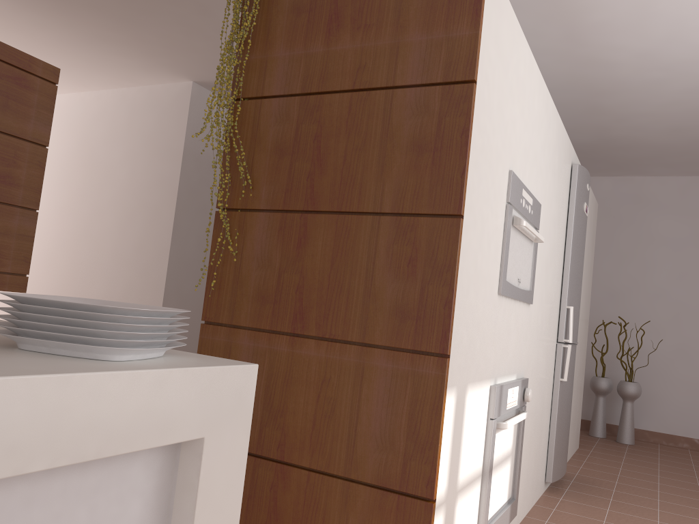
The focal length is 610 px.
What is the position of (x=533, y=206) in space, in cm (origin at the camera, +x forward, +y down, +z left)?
(258, -24, -78)

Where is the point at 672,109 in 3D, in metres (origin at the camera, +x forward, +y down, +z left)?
(4.13, -1.04, -2.20)

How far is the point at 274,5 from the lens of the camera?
214cm

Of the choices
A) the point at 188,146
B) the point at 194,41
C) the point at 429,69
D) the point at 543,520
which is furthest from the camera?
the point at 188,146

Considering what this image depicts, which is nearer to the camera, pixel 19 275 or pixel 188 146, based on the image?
pixel 19 275

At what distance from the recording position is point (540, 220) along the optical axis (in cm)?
280

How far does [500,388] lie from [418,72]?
1.15m

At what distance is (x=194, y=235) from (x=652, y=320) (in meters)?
4.24

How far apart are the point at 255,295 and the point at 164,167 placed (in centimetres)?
297

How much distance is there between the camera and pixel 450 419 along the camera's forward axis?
1.76 metres

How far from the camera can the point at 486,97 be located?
1880 mm

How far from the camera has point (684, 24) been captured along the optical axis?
9.93ft

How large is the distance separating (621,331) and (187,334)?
375 centimetres

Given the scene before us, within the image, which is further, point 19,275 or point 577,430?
point 577,430

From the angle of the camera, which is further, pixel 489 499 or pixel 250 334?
pixel 489 499

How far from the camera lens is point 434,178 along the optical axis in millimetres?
1784

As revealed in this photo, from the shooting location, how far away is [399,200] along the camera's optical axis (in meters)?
1.83

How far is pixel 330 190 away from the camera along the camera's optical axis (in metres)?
1.94

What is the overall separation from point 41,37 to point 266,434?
3515mm

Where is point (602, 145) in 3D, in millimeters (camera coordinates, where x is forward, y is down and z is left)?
(5075, -976, -2120)

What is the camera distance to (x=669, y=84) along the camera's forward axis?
374 cm

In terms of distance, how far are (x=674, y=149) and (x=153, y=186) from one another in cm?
421

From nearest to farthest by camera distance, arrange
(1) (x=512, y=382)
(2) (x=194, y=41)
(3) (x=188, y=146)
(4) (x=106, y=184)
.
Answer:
(1) (x=512, y=382) < (2) (x=194, y=41) < (3) (x=188, y=146) < (4) (x=106, y=184)
